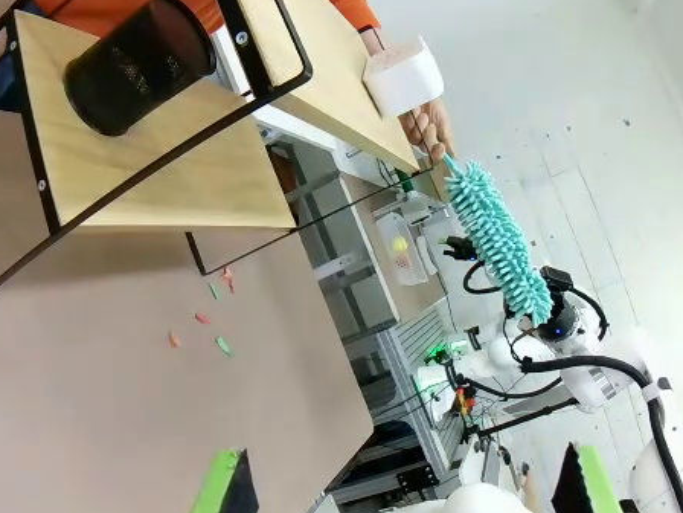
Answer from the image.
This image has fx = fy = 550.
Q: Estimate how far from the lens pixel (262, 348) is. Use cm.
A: 85.0 cm
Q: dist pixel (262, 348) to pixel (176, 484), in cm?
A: 32.1 cm
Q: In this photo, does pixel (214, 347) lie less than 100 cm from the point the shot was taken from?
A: Yes
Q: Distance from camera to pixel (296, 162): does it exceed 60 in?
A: Yes
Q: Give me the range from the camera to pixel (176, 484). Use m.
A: 0.553 m
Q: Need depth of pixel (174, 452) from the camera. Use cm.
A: 57.5 cm
